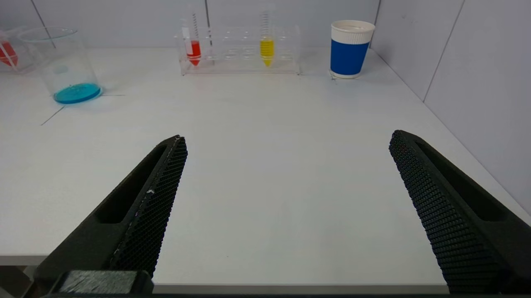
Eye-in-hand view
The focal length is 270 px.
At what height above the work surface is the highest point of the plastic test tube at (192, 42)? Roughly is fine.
98 mm
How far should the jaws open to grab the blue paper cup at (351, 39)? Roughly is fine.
64 mm
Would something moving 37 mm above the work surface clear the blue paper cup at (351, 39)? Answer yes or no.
no
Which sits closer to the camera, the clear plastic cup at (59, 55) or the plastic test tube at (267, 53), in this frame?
the clear plastic cup
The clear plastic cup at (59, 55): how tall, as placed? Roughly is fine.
104 mm
